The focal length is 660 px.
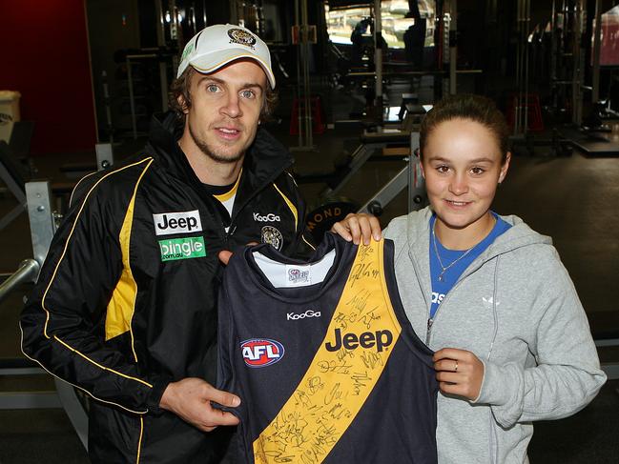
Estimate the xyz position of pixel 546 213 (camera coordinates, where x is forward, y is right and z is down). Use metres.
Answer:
(6.29, 2.26, -0.17)

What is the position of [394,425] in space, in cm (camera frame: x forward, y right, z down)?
(144, 18, 42)

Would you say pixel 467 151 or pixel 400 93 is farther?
pixel 400 93

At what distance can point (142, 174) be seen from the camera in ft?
5.29

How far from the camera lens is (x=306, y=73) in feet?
32.6

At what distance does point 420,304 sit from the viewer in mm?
1469

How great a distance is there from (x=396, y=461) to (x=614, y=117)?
509 inches

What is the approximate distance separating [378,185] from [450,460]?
654cm

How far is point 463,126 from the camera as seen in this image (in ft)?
4.56

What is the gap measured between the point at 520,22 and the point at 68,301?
10505 millimetres

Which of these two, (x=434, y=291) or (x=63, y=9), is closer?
(x=434, y=291)

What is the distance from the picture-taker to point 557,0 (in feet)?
42.2

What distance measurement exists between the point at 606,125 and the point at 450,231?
11.3 meters

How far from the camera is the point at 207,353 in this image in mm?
1594

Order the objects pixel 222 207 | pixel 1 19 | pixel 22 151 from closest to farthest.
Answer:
1. pixel 222 207
2. pixel 22 151
3. pixel 1 19

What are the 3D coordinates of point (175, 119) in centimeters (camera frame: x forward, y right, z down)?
(181, -37, -31)

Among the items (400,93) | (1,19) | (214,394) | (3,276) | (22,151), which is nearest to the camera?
(214,394)

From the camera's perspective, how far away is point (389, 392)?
1.45 meters

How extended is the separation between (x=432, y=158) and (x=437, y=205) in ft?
0.34

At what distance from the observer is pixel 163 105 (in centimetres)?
1167

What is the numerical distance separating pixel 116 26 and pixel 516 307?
39.7 feet

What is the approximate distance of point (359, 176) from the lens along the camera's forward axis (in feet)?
27.8

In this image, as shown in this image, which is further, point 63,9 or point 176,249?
point 63,9
